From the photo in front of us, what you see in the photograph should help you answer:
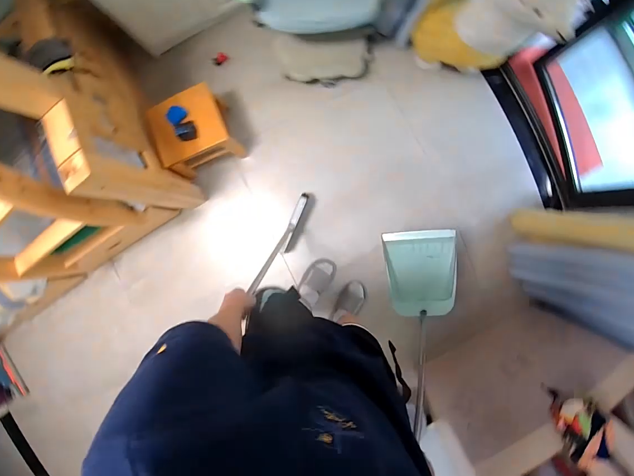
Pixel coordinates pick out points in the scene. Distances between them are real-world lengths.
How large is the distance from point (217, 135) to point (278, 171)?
0.348 metres

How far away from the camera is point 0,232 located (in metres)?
1.084

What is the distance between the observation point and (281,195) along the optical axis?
4.868ft

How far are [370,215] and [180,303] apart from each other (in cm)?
91.2

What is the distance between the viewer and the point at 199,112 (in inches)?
46.99

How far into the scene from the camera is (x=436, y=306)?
1.116m

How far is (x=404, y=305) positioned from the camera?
1.147m

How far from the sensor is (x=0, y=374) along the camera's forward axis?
149.2cm

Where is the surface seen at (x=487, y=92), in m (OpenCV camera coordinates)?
(0.907, -0.757, 1.500)

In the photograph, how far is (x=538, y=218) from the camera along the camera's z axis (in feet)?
4.859

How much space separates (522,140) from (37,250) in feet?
7.172

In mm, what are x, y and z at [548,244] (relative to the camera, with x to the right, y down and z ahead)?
(1166, -18, 1424)

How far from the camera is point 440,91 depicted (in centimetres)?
148.8

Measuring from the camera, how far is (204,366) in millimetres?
242

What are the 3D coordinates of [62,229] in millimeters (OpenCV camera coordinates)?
(-782, -52, 857)
